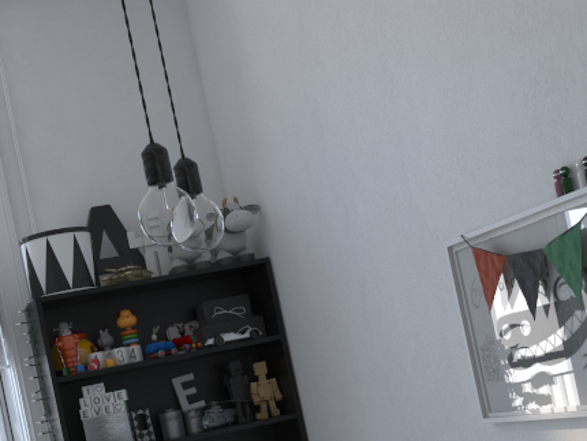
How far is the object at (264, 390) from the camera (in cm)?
472.8
